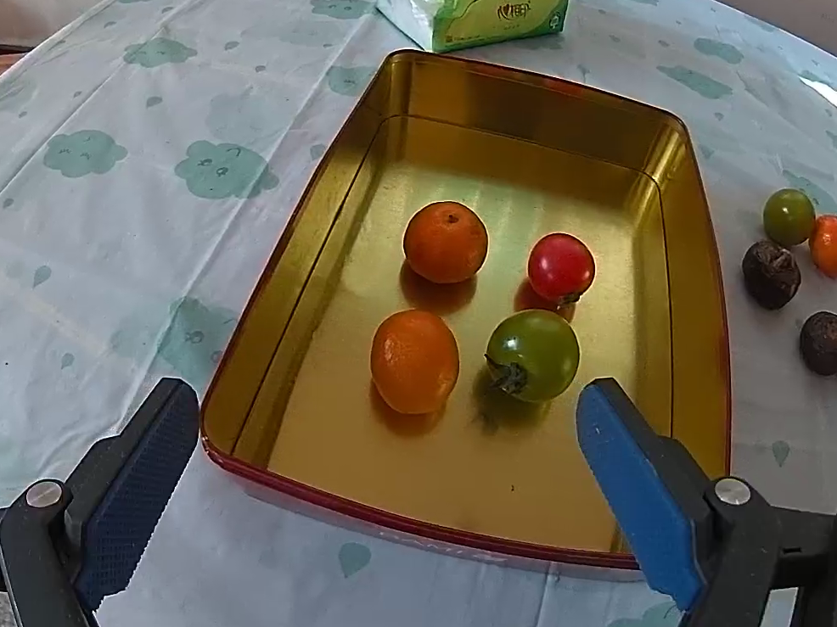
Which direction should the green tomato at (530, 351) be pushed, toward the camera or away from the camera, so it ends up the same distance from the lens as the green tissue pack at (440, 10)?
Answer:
away from the camera
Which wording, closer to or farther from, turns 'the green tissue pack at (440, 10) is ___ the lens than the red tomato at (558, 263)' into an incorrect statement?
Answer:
closer to
